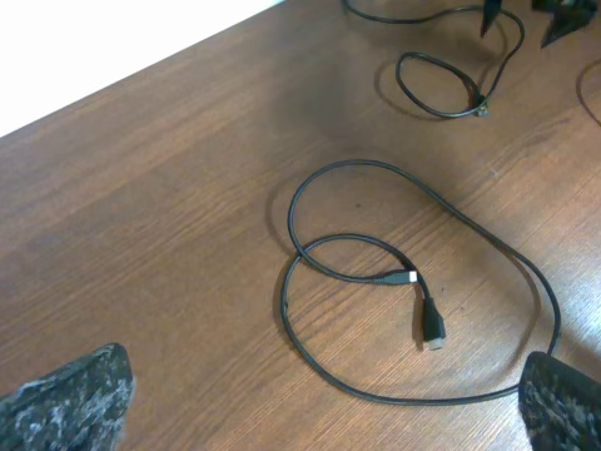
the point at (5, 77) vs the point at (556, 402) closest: The point at (556, 402).
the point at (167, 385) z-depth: 379 millimetres.
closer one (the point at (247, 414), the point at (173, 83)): The point at (247, 414).
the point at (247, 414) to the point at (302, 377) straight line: 57 millimetres.
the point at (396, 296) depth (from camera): 414 millimetres.
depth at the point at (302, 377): 380 millimetres.
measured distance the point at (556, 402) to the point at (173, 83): 564 millimetres.
